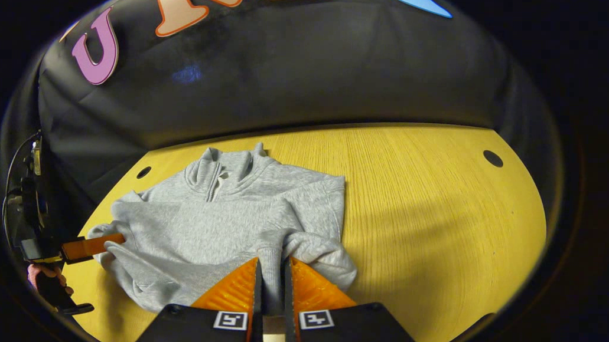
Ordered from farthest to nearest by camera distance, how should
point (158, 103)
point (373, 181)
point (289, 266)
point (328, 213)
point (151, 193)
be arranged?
point (158, 103) → point (151, 193) → point (373, 181) → point (328, 213) → point (289, 266)

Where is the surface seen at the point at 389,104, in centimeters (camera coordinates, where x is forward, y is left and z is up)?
(33.7, -17.6, 15.3)

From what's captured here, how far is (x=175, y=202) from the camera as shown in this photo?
24.5cm

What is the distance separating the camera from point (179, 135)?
42.0 cm

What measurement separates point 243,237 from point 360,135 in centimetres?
27.4

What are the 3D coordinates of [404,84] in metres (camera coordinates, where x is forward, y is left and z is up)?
(0.301, -0.204, 0.195)

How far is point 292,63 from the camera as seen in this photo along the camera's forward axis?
0.302 meters

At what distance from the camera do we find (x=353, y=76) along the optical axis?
0.309m

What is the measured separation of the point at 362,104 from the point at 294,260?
33.6cm

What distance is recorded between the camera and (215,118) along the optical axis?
15.27 inches

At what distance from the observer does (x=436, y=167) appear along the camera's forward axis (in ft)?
0.783

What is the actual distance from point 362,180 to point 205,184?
0.235m

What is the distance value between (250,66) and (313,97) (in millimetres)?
143

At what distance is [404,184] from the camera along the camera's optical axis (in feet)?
0.735

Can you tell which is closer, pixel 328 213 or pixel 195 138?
pixel 328 213

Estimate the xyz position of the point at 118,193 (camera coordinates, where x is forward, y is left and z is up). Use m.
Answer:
(0.320, 0.496, -0.061)

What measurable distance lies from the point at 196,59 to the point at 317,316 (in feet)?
1.545

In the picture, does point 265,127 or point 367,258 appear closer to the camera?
point 367,258

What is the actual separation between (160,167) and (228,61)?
1.071 ft

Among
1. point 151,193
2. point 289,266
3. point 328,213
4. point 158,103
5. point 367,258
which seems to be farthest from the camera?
point 158,103

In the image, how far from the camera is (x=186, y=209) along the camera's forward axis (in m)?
0.229

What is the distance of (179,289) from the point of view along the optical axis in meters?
0.116
